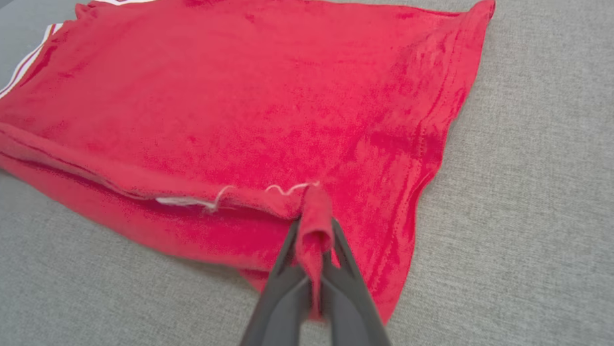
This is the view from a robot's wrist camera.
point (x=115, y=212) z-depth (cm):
21.3
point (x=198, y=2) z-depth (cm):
34.2
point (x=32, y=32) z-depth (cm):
40.8
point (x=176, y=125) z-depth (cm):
24.7
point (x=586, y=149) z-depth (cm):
18.8
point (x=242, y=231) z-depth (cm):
18.1
